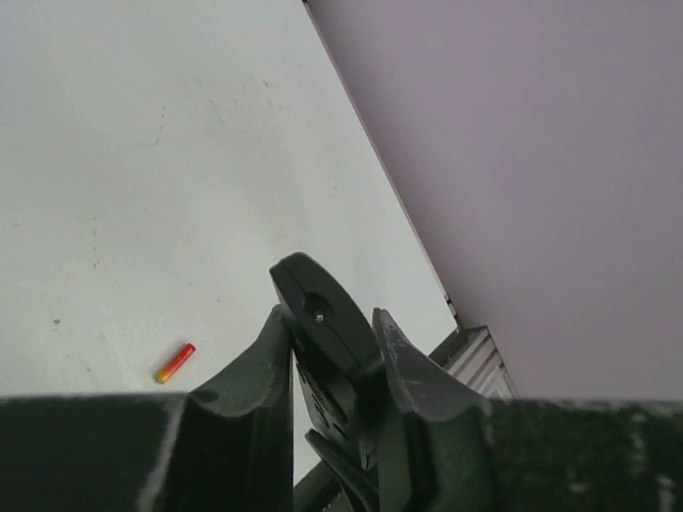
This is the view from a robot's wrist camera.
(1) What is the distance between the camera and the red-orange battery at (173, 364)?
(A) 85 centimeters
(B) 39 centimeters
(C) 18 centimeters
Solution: B
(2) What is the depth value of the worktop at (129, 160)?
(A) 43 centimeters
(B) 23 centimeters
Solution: A
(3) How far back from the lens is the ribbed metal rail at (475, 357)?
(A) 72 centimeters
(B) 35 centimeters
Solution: A
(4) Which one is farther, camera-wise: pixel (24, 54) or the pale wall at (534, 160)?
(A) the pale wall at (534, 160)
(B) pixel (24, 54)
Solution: A
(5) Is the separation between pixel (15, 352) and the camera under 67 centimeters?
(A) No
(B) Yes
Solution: B
